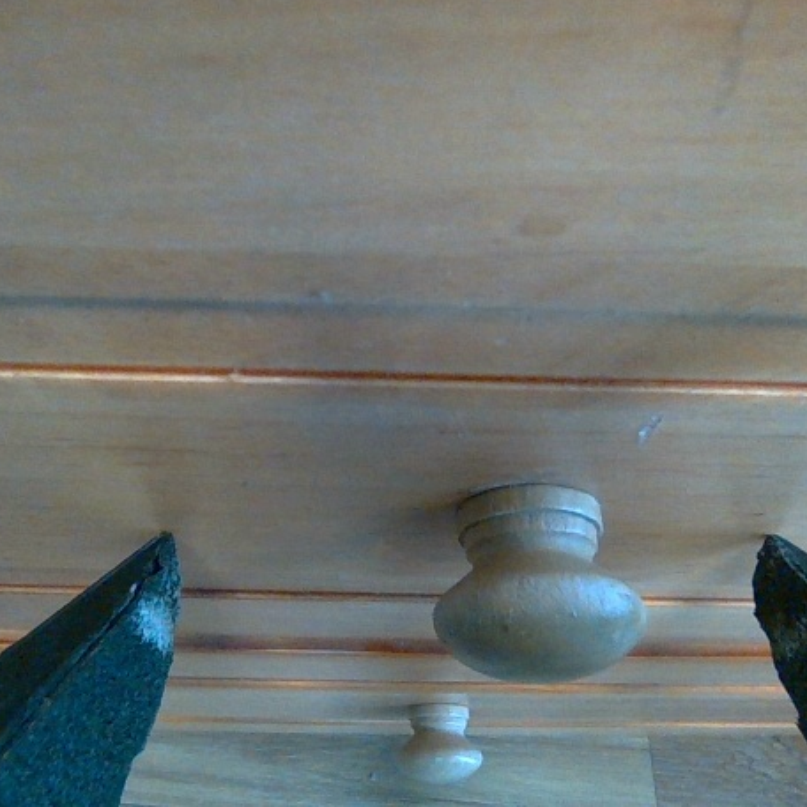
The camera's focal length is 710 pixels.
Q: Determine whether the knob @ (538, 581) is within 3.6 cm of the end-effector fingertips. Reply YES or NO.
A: YES
